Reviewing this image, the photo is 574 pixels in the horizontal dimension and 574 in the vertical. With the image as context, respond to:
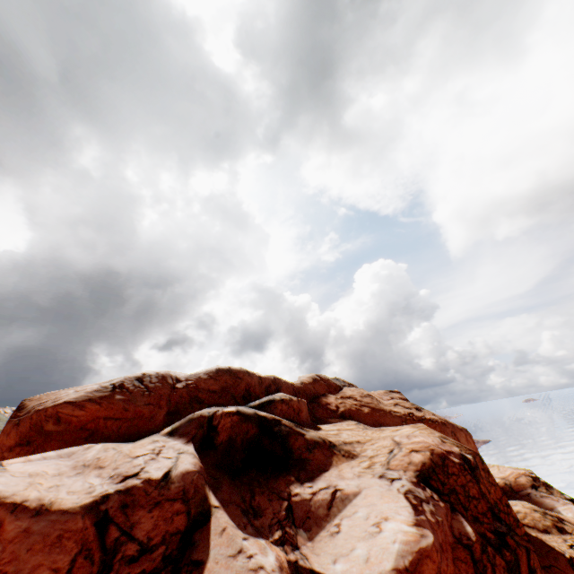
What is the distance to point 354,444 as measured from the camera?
2067cm

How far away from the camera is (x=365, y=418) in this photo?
29953 mm

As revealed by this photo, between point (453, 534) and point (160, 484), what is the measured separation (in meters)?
13.9

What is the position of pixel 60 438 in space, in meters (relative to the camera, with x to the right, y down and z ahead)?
(-15.35, 10.24, 19.45)

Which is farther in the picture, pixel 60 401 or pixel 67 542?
pixel 60 401

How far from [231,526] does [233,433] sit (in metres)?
6.39

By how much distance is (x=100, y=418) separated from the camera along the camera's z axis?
2039 cm

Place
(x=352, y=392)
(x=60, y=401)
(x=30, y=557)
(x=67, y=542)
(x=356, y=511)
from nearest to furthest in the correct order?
(x=30, y=557) → (x=67, y=542) → (x=356, y=511) → (x=60, y=401) → (x=352, y=392)

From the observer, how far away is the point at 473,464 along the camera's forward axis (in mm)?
17906

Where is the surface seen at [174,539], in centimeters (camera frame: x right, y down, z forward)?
(-478, 1071, 1218)

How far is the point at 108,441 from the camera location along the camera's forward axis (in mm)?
20469

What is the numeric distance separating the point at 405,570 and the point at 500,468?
1567 inches

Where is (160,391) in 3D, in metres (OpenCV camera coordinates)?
(-10.50, 8.65, 23.75)

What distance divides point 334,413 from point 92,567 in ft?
73.8

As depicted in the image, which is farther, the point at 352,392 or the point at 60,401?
the point at 352,392

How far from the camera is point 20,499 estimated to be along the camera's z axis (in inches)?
430

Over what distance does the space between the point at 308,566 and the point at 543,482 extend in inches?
1573

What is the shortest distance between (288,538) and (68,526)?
29.0 feet

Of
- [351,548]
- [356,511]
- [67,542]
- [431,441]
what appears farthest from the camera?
[431,441]

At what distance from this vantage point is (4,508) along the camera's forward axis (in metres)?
10.3

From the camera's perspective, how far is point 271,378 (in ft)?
96.3

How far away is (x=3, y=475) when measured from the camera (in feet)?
39.2

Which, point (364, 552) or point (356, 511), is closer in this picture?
point (364, 552)
